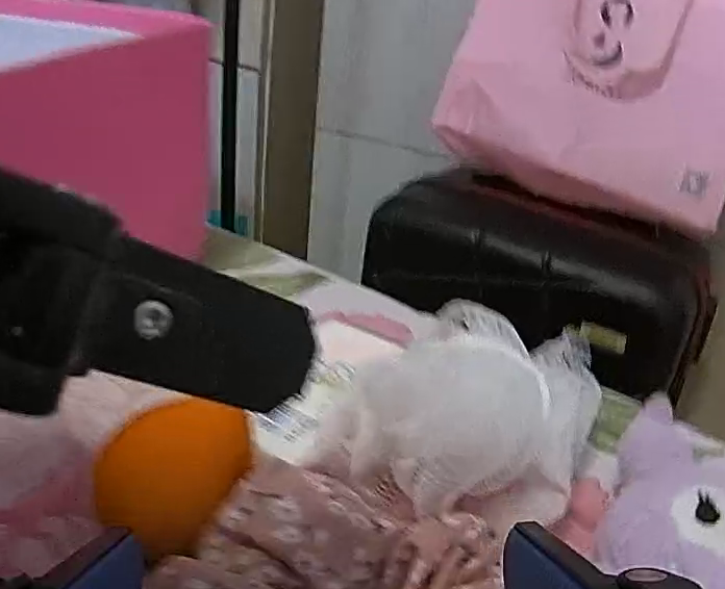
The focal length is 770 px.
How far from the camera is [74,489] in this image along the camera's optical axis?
217 mm

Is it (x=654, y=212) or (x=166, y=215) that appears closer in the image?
(x=166, y=215)

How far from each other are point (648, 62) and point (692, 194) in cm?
13.8

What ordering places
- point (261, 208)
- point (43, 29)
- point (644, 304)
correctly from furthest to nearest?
point (261, 208), point (644, 304), point (43, 29)

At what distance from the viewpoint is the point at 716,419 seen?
3.027 ft

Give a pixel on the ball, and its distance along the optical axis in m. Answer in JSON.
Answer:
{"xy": [173, 465], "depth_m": 0.181}

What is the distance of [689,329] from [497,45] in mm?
346

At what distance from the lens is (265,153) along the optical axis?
49.97 inches

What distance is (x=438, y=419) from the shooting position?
0.199m

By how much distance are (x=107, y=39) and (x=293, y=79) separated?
94.7cm

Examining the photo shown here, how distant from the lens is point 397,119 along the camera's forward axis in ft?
3.257

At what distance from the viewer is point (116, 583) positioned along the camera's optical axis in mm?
112

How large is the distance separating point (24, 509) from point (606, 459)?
191 millimetres

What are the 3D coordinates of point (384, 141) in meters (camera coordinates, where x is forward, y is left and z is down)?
(1.013, -0.030, -0.202)

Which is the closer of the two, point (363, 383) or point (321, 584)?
point (321, 584)

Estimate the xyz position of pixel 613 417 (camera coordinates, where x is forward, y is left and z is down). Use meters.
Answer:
(0.278, -0.094, 0.045)

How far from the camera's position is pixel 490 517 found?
196 millimetres

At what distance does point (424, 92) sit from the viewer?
0.961 metres
